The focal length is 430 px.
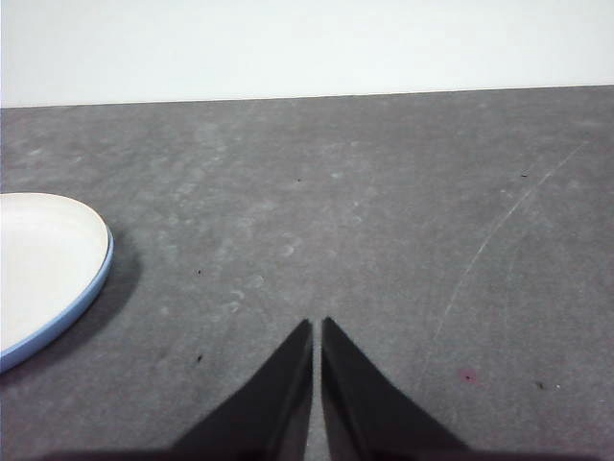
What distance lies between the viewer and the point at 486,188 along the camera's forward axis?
425mm

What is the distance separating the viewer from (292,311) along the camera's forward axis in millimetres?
298

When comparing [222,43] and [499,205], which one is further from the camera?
[222,43]

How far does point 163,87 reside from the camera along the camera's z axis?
2.366 ft

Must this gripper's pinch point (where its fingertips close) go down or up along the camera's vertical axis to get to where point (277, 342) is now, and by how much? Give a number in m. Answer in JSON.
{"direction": "down", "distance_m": 0.042}

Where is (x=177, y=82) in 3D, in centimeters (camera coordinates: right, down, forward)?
(-22.6, -24.2, 71.4)

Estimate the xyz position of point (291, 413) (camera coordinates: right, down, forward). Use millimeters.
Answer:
(-5, 36, 84)

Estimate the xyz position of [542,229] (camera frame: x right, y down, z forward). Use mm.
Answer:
(190, 0, 363)

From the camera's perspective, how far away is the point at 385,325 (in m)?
0.283

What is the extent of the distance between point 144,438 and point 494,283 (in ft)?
0.798

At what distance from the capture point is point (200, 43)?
678mm

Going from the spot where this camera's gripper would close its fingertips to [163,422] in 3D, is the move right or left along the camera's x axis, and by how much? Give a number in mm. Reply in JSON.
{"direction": "left", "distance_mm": 82}

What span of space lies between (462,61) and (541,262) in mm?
437

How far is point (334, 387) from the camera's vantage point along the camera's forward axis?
0.095m

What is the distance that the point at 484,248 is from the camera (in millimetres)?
345

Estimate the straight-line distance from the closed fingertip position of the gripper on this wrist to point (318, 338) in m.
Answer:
0.158

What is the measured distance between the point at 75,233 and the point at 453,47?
568 millimetres

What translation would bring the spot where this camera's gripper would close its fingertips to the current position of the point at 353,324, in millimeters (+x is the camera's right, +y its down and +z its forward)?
(25, 33, 162)

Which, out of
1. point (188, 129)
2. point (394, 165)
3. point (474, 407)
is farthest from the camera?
point (188, 129)

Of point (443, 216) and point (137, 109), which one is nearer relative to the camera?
point (443, 216)

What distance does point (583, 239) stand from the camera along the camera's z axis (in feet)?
1.137

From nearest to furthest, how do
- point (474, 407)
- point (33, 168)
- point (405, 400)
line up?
point (405, 400) → point (474, 407) → point (33, 168)

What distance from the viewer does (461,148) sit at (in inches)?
19.85

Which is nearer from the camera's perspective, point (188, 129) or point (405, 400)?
point (405, 400)

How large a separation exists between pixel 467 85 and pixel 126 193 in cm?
52.2

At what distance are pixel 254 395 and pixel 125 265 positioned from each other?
1.011ft
